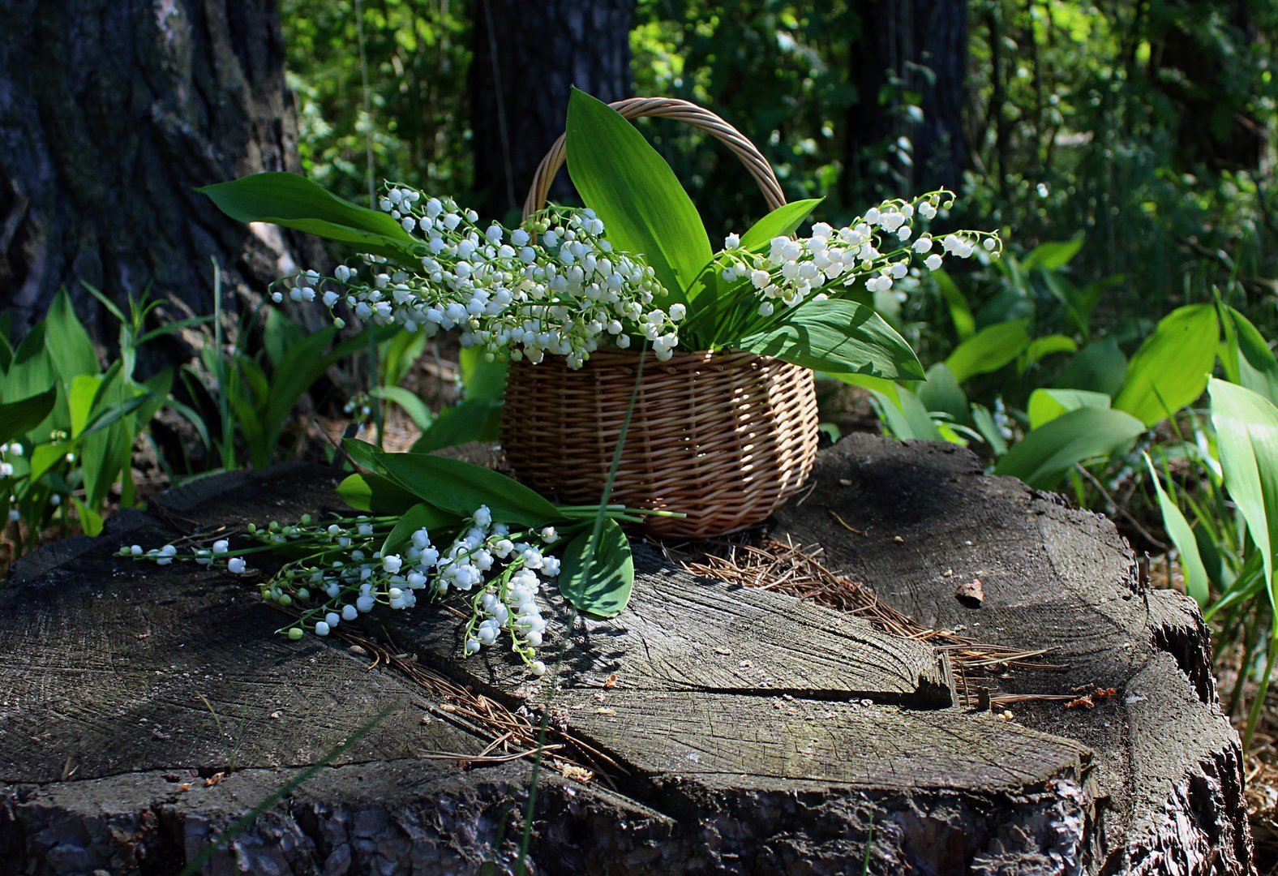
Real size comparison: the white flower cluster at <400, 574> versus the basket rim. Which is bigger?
the white flower cluster
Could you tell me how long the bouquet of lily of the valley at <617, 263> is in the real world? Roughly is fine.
345 mm
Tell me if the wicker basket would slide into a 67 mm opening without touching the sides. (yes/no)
no
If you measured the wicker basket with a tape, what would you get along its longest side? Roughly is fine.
200 mm
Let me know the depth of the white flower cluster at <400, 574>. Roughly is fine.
605 mm
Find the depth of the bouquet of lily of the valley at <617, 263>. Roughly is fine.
577 mm
